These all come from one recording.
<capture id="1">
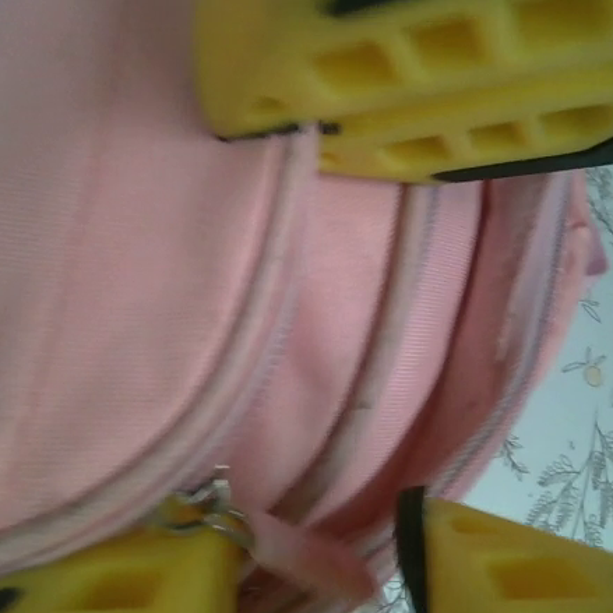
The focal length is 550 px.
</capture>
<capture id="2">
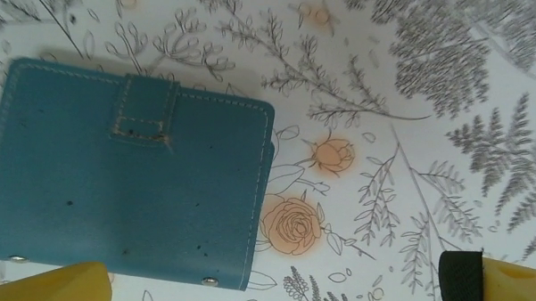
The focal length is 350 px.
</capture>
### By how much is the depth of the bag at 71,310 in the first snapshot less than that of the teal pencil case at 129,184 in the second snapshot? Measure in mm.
61

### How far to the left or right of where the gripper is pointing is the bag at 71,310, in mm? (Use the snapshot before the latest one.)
left 35

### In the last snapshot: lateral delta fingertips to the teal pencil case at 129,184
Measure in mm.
left 58

